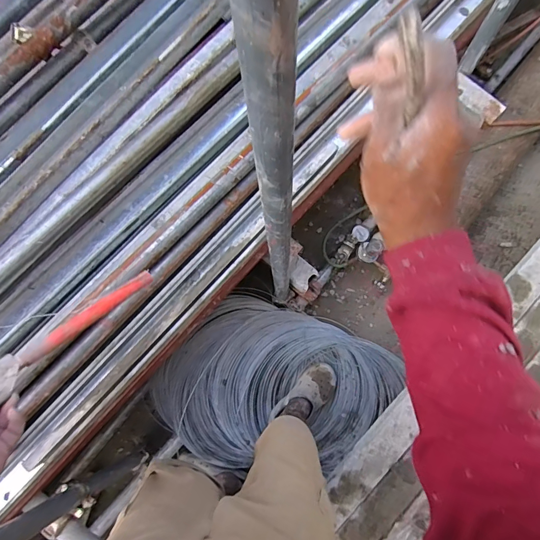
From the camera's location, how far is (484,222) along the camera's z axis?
1471 mm

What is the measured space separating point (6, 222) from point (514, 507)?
0.966 m

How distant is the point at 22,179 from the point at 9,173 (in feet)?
0.087

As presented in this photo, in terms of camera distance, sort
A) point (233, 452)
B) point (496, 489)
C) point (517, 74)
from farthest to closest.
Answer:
point (517, 74)
point (233, 452)
point (496, 489)

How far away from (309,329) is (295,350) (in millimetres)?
94

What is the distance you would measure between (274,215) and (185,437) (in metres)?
0.939

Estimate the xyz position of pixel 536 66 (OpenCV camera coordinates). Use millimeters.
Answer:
(1020, -778, 1412)

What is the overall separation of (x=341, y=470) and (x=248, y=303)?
1.875 ft

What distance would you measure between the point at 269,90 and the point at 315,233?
120.4 cm

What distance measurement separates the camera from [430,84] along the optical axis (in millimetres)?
224

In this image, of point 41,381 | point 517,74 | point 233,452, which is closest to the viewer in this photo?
point 41,381

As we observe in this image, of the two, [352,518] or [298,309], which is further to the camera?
[298,309]

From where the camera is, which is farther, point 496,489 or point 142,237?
point 142,237

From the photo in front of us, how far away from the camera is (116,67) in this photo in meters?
0.897

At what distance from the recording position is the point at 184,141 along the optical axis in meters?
0.917

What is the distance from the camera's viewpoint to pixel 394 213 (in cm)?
26.8

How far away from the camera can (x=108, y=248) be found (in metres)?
0.862

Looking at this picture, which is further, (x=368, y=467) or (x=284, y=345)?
(x=284, y=345)

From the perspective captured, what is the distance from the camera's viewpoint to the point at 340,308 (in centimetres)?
145.0

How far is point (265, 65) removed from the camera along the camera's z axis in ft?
0.902

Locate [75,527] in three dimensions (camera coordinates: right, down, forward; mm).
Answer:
(-462, 612, 876)

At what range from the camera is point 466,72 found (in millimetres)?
1071

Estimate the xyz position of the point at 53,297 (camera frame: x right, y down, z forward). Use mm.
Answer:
(-491, 63, 837)
